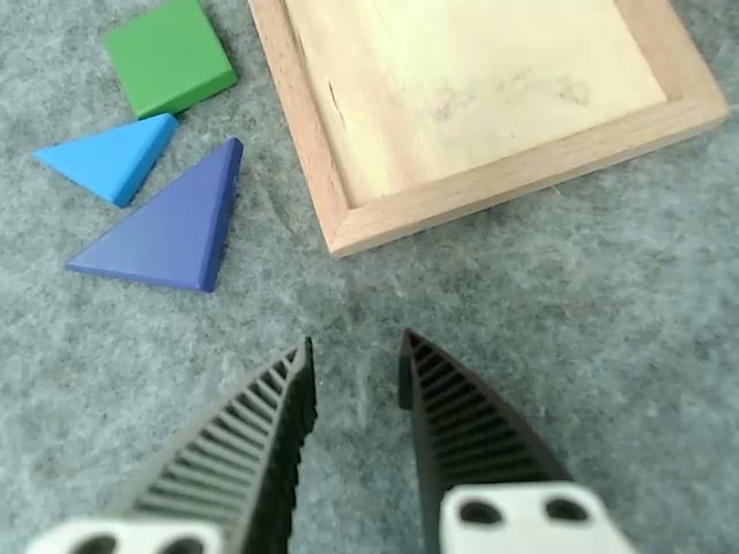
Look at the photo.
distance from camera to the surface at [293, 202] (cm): 15.3
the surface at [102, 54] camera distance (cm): 17.0
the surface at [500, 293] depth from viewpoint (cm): 14.0
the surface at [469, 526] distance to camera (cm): 7.1
